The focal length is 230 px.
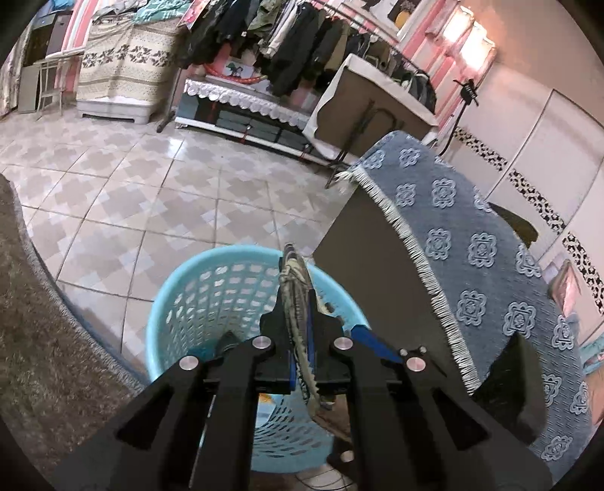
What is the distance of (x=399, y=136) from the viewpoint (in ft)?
2.04

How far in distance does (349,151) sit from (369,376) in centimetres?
184.0

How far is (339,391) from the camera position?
0.07 metres

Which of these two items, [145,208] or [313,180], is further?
[313,180]

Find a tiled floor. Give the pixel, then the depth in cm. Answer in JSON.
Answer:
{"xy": [151, 189], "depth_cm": 91.3}

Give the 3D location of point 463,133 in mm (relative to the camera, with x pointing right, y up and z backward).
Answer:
(1958, 1291, -2098)

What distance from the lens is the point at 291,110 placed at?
5.223 ft

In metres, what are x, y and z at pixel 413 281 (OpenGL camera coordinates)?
(0.283, -0.103, -0.535)

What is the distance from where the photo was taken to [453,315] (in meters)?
0.42

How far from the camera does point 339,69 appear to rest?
1.21m

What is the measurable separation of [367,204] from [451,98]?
2638 millimetres

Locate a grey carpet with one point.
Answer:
(45, 340)

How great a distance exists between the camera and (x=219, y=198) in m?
1.10

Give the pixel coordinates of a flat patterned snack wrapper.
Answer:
(296,298)

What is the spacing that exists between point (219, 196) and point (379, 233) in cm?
81.1

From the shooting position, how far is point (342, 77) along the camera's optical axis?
1224 mm

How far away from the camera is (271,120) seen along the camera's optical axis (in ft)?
5.37

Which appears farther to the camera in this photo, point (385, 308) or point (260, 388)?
point (385, 308)

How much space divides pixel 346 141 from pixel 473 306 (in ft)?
5.06

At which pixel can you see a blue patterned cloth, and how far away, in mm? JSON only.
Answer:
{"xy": [472, 257], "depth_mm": 403}

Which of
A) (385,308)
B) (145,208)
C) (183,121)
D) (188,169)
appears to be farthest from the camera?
(183,121)

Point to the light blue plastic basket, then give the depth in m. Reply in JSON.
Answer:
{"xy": [211, 287], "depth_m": 0.268}
